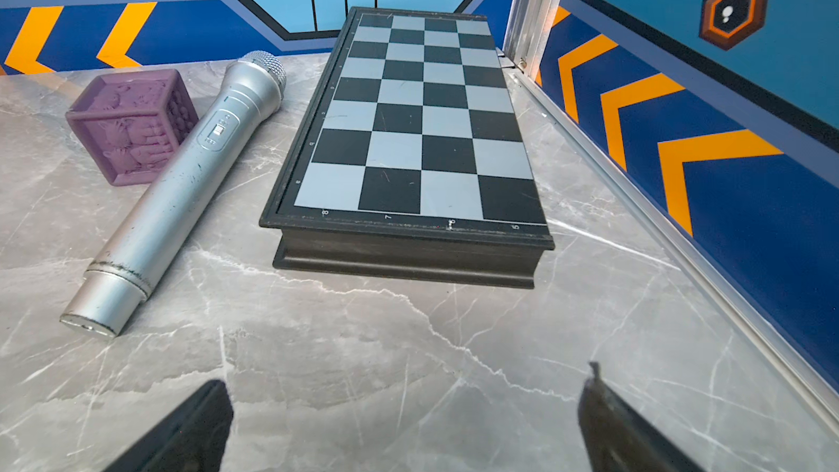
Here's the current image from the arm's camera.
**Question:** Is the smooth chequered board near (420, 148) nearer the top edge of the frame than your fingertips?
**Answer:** yes

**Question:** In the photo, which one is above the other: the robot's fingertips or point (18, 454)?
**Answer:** the robot's fingertips

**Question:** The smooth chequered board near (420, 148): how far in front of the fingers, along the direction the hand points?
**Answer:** 17 centimetres

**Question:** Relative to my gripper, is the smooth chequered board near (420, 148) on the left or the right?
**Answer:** right

